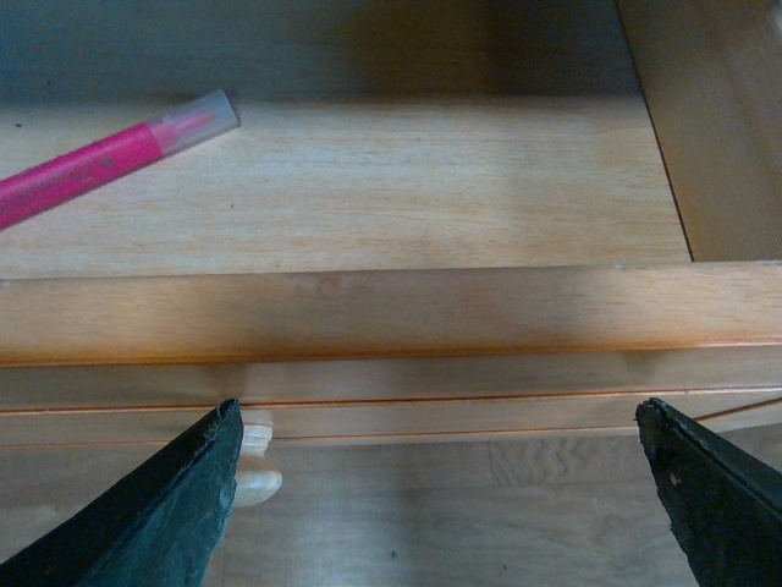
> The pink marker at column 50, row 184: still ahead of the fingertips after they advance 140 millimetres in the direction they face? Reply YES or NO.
NO
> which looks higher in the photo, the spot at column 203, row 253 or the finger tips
The spot at column 203, row 253
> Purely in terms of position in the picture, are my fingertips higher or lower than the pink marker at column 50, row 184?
Lower
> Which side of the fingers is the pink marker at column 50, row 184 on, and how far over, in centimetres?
Left by 14.1 centimetres
